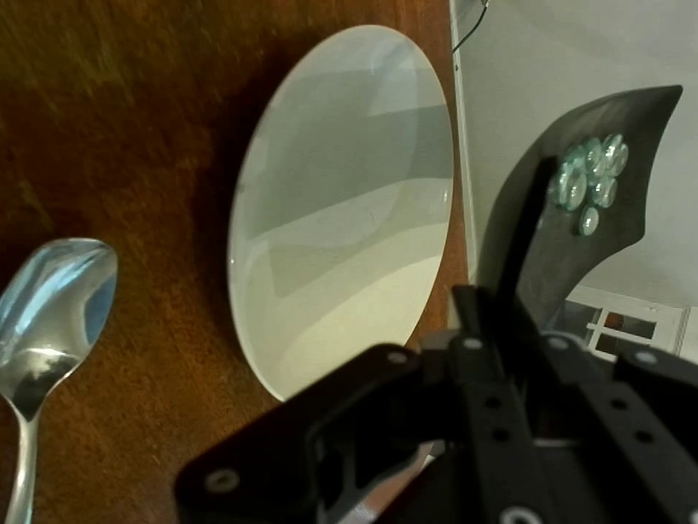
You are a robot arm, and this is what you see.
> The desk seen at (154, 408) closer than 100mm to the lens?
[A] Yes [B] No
[B]
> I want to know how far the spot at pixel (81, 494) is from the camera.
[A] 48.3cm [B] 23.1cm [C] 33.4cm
[B]
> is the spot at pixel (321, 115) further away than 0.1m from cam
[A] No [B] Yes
[B]
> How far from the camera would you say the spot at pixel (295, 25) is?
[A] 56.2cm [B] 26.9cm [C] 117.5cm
[B]
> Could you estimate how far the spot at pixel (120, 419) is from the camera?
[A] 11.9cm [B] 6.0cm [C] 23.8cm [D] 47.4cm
[C]
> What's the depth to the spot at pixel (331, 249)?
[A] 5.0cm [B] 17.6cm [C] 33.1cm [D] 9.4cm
[C]
